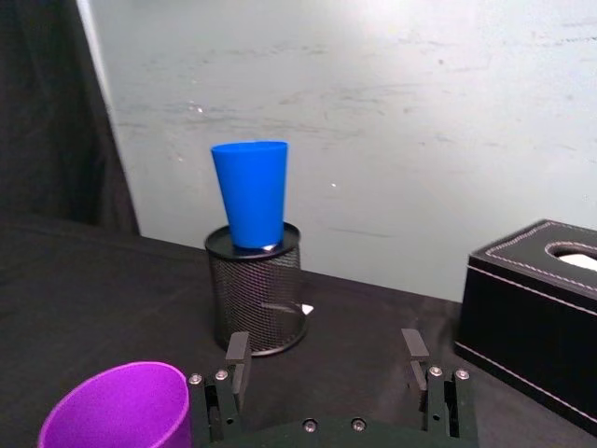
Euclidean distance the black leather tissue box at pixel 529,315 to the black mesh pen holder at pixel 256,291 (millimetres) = 200
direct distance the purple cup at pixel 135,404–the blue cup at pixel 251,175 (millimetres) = 165
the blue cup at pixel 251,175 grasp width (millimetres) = 50
